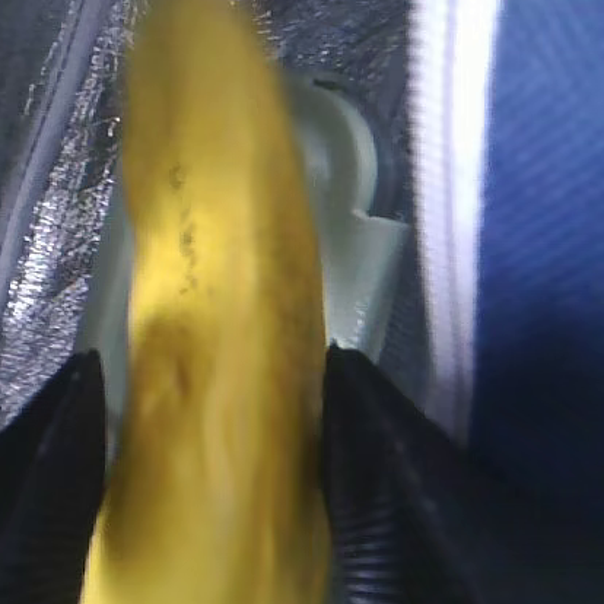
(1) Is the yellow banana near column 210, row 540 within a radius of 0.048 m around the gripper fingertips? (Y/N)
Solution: Y
